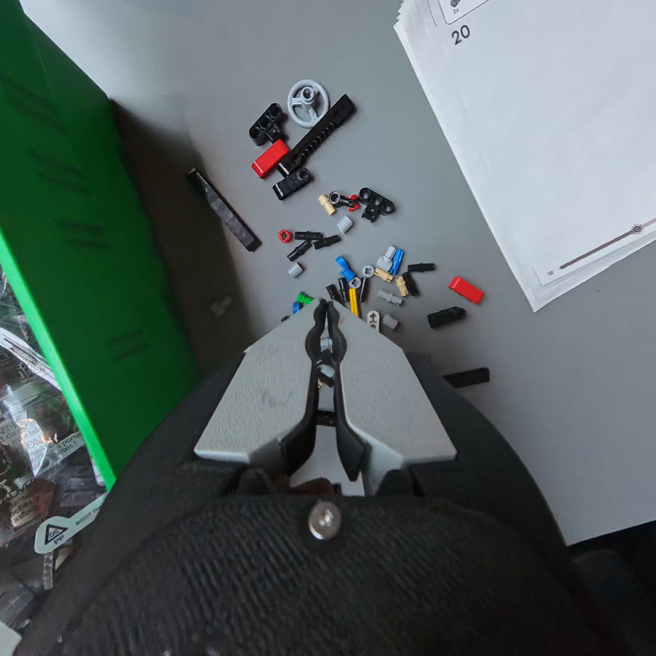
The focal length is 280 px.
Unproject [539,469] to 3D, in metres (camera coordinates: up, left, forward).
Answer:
(-0.111, -0.166, 0.216)

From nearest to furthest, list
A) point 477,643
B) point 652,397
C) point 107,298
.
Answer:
point 477,643, point 107,298, point 652,397

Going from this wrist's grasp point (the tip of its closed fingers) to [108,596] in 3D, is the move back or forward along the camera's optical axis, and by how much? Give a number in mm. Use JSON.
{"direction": "back", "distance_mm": 111}

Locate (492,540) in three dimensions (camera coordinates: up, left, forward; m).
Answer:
(-0.037, -0.029, 0.048)

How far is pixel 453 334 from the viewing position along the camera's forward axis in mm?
191

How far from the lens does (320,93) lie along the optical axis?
0.156 metres

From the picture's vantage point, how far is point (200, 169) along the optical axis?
16.5 centimetres

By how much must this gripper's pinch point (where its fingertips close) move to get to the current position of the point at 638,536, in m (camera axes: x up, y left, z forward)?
(-0.212, -0.294, 0.108)

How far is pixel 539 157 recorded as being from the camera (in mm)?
166

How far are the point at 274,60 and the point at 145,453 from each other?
0.201 meters

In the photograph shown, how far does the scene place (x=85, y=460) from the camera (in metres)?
0.135

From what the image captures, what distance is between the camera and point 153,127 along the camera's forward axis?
0.159 m

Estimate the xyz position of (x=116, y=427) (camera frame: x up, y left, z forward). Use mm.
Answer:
(-36, 76, 99)

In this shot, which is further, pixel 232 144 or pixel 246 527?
pixel 232 144

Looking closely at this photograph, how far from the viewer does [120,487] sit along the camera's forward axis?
0.058 m

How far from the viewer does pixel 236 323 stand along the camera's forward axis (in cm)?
18.5

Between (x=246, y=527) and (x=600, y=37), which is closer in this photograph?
(x=246, y=527)

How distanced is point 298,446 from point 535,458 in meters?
0.232

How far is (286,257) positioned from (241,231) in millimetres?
31

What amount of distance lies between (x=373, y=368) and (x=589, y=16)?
232 mm

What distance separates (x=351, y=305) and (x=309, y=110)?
0.377 feet

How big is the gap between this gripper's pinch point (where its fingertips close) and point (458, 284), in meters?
0.089

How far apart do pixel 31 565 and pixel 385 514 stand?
174mm

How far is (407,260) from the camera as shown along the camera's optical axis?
0.589 feet

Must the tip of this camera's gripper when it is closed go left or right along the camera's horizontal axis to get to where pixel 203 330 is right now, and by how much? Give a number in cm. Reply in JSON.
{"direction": "left", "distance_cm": 8.4}

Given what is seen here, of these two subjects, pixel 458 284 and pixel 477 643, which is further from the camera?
pixel 458 284

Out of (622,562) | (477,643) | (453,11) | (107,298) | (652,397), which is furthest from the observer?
(622,562)
